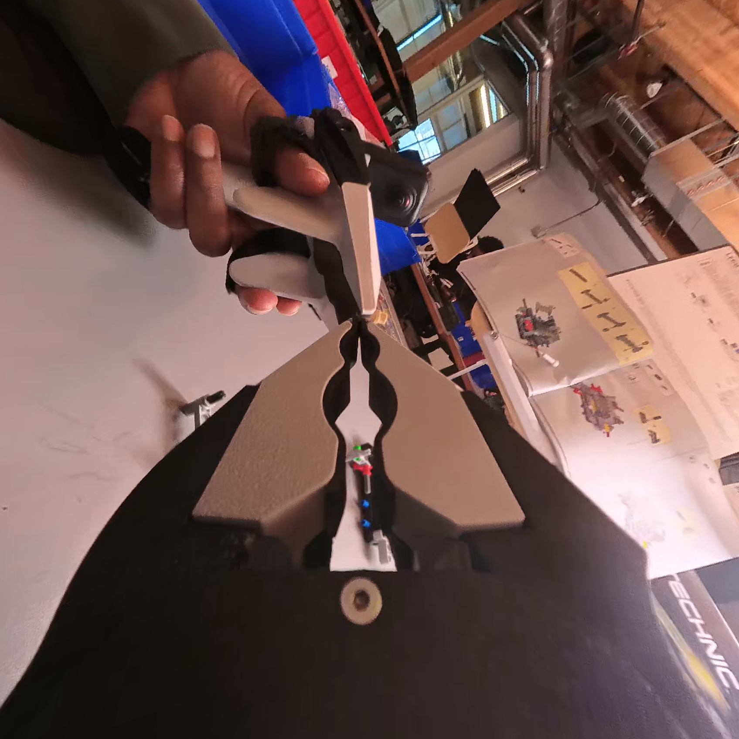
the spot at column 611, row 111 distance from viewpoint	318.8 cm
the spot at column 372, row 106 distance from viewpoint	73.6 cm
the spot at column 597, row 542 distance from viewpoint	6.3 cm
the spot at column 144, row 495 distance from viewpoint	6.8 cm
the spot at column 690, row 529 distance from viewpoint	45.5 cm
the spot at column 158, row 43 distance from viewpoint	16.4 cm
